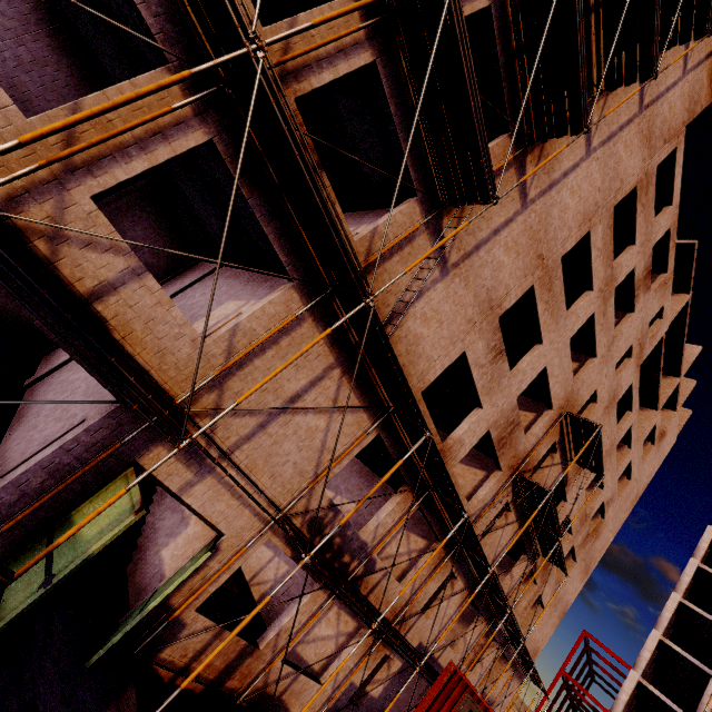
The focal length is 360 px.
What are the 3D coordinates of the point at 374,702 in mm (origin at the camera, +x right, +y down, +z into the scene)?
(733, 13833, 14211)

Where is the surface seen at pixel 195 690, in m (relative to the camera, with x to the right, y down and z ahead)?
(-4.07, 8.47, 9.02)

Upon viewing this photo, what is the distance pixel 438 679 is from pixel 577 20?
19.5m

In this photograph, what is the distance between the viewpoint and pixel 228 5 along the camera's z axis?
4.42 metres

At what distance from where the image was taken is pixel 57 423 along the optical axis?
812cm

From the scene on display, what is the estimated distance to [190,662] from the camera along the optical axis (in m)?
8.73

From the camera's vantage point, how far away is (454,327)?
437 inches

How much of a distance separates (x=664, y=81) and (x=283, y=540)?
22.3 metres

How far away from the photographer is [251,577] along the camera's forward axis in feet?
55.0

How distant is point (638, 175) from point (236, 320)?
18.1 m

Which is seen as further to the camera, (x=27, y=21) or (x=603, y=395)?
(x=603, y=395)

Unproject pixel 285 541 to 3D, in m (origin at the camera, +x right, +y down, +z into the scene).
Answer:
(-1.87, 4.91, 9.45)

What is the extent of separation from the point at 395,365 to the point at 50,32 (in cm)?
1364

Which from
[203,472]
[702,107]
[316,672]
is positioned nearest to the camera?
[203,472]

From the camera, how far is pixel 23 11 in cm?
977

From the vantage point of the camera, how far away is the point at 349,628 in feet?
44.2

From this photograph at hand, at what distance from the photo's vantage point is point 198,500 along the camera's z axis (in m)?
7.76

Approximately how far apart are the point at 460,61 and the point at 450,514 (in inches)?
501

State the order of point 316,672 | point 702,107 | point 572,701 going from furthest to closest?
point 572,701, point 702,107, point 316,672

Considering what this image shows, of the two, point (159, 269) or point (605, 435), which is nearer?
point (159, 269)

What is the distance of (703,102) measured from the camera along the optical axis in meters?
17.3

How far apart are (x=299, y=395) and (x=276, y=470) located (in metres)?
1.94

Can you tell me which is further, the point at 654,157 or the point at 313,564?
the point at 654,157
